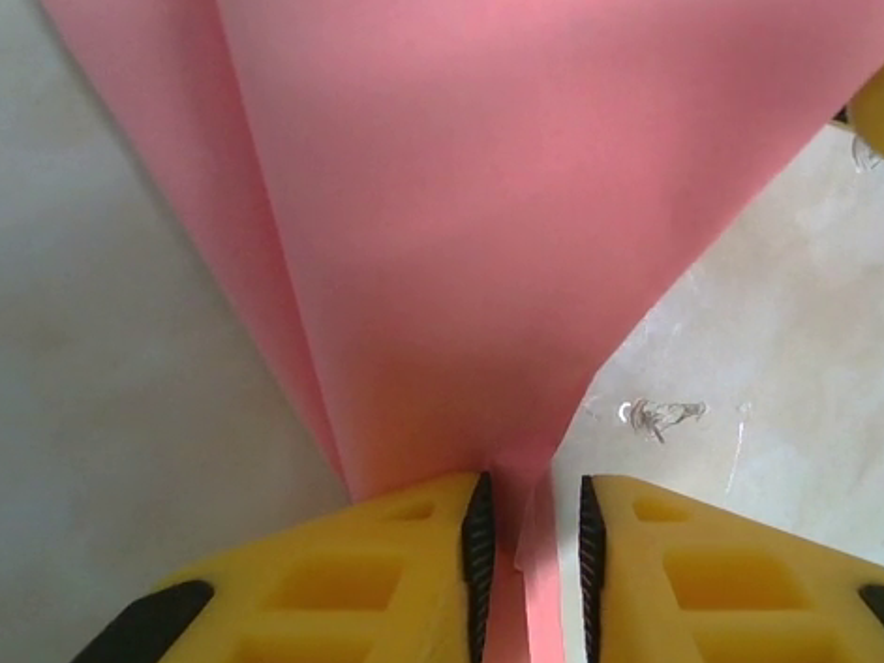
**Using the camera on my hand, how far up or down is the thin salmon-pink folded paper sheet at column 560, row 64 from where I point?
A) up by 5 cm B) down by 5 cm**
A

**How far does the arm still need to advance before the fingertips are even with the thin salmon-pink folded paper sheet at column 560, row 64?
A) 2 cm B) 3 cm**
A

